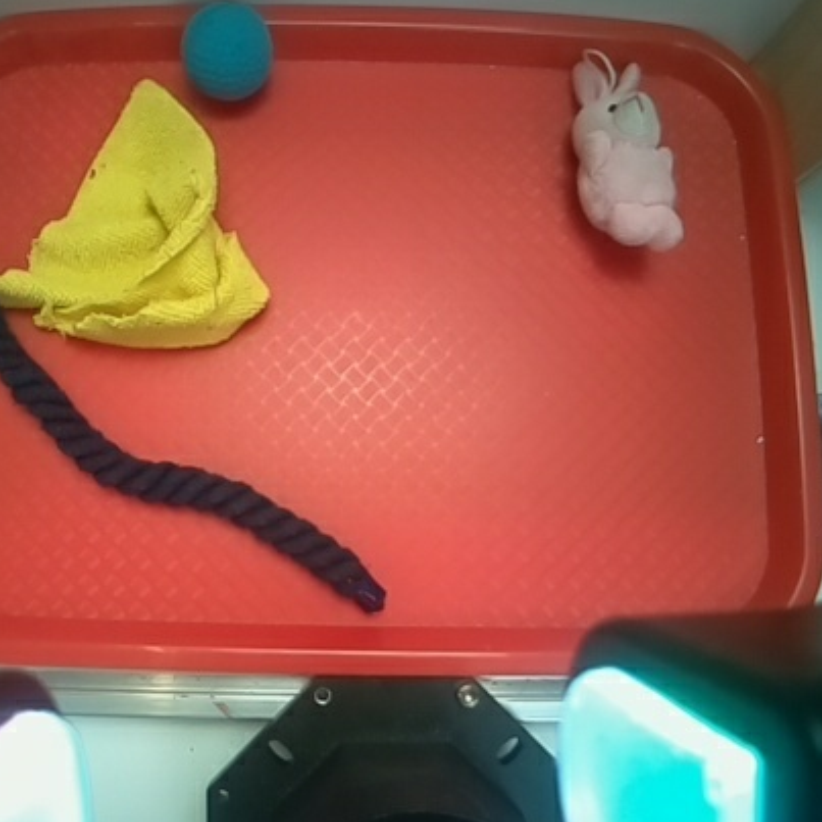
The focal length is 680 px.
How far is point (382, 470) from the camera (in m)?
0.289
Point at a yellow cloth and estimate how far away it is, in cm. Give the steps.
Position in the image: (139, 235)
Edges: (78, 193), (243, 326)
Apparent size = √((243 − 78)² + (326 − 193)²) = 212 px
Physical size ≈ 9.3 cm
Distance = focal length × physical size ÷ apparent size = 680 × 9.3 ÷ 212 = 29.8 cm
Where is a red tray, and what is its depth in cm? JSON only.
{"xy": [523, 451], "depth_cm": 29.1}
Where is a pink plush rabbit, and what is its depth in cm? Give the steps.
Position in the image: (625, 153)
Edges: (578, 157), (665, 144)
Apparent size = √((665 − 578)² + (157 − 144)²) = 88 px
Physical size ≈ 3.8 cm
Distance = focal length × physical size ÷ apparent size = 680 × 3.8 ÷ 88 = 29.4 cm
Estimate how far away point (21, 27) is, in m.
0.293
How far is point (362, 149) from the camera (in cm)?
30.3
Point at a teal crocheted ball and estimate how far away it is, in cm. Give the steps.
Position in the image: (227, 49)
Edges: (182, 52), (272, 52)
Apparent size = 272 − 182 = 90 px
Physical size ≈ 3.9 cm
Distance = focal length × physical size ÷ apparent size = 680 × 3.9 ÷ 90 = 29.5 cm
